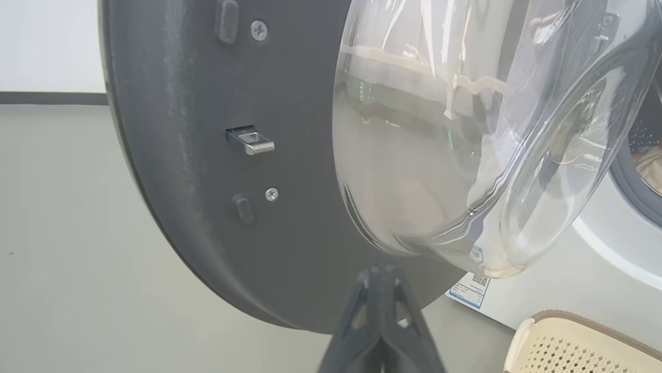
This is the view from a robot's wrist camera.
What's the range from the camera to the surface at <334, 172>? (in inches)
7.6 inches

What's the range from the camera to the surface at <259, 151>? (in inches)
6.2 inches

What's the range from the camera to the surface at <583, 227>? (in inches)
18.5 inches

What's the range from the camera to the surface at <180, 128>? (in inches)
5.6 inches

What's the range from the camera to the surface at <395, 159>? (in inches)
7.4 inches

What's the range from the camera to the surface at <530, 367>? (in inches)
20.8 inches

